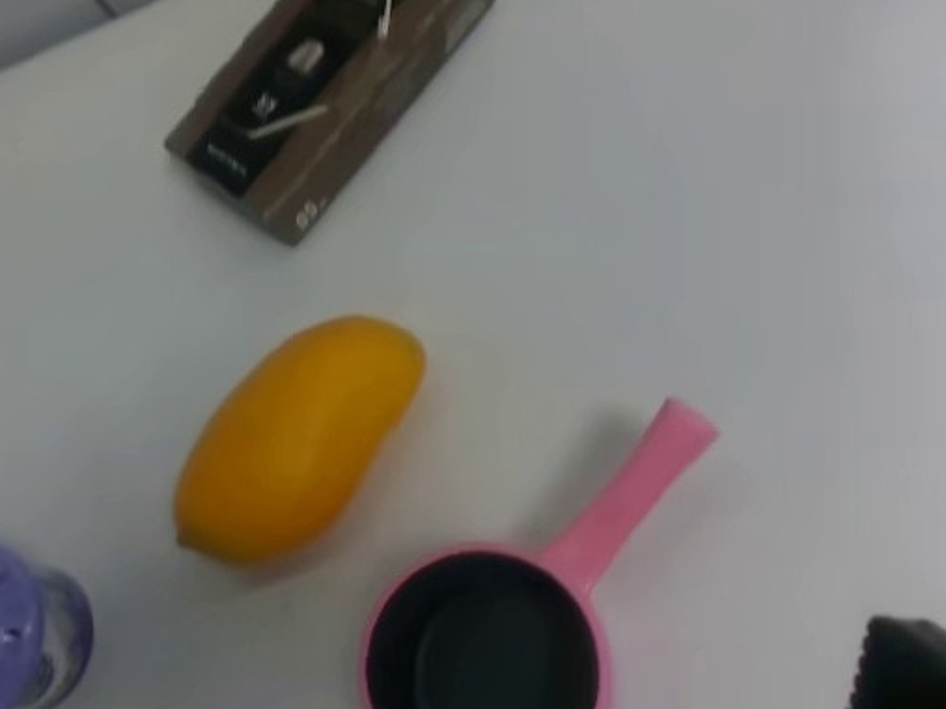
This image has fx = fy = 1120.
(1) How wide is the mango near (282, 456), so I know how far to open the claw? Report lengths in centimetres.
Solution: The mango near (282, 456): about 6 cm.
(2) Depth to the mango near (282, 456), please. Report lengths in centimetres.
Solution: 42 cm from the camera.
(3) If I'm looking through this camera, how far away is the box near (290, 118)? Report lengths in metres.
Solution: Roughly 0.47 m.
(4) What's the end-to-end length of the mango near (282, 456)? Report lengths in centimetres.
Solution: I'd say 11 cm.
